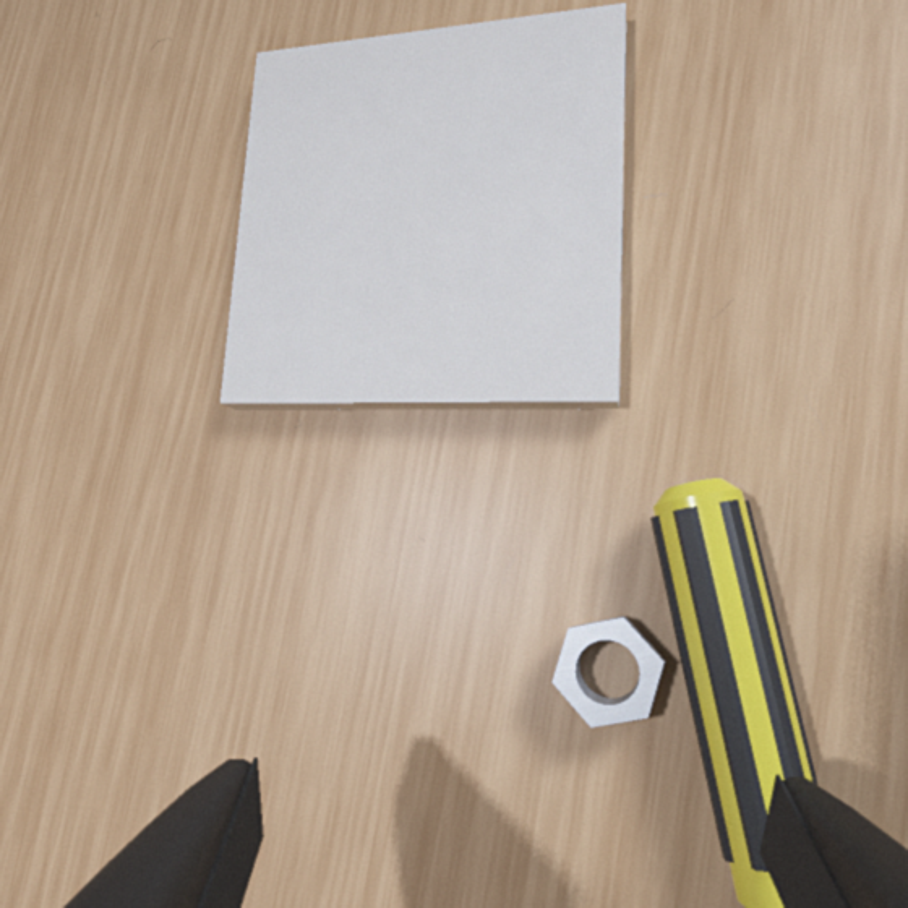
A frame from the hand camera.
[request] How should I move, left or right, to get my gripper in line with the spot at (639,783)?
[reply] Right.
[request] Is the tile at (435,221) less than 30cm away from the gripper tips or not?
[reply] Yes.
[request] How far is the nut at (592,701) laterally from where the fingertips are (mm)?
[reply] Right: 17mm.
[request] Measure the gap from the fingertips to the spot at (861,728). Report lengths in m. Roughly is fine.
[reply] 0.07m.
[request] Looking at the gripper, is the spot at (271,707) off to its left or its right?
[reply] Left.
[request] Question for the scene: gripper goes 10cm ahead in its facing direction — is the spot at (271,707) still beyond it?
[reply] No.
